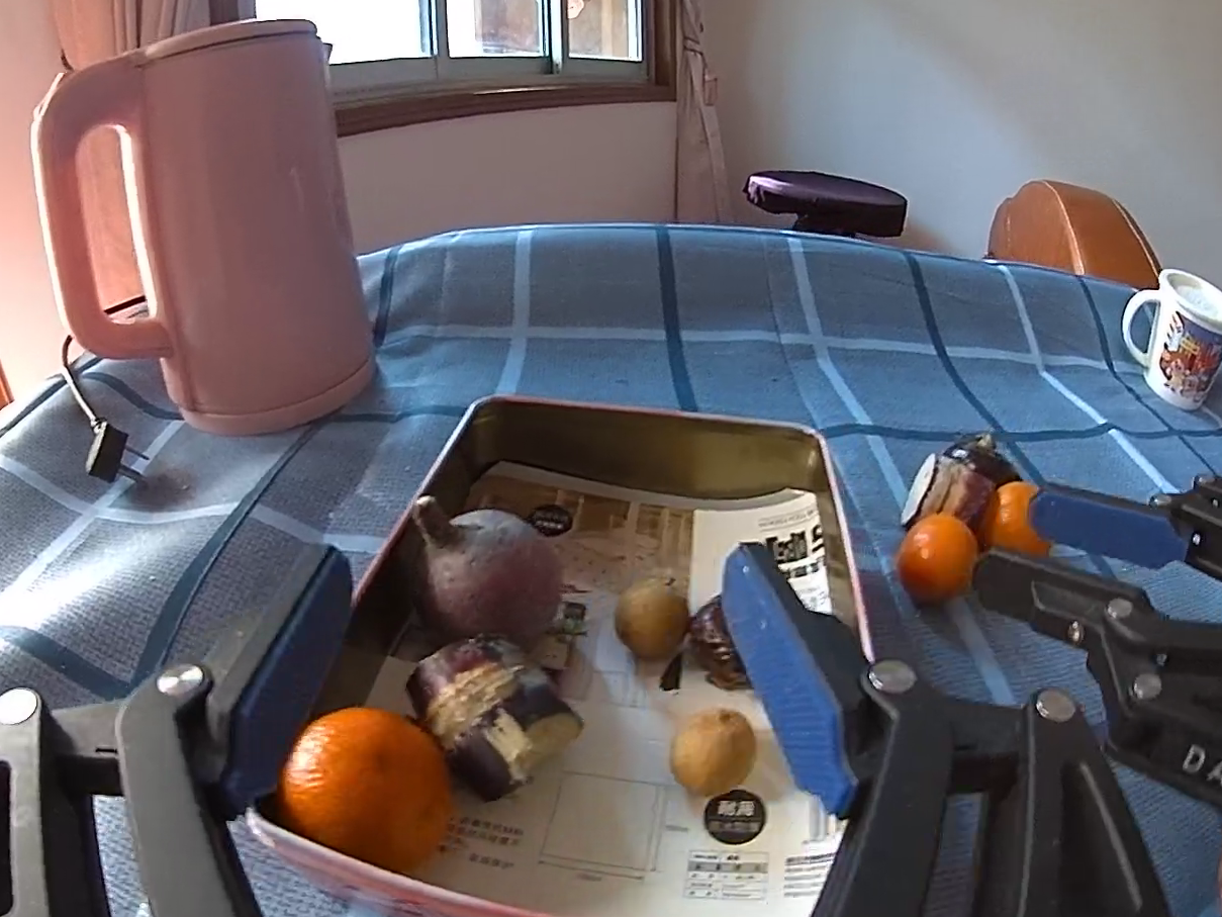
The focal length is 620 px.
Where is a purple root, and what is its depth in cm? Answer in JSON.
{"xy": [487, 576], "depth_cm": 18.0}
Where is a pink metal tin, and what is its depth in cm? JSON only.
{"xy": [644, 425], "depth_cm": 25.7}
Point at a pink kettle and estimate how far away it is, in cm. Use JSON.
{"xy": [219, 227], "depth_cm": 28.9}
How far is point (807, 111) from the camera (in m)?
2.201
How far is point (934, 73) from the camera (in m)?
1.807
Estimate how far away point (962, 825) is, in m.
0.119
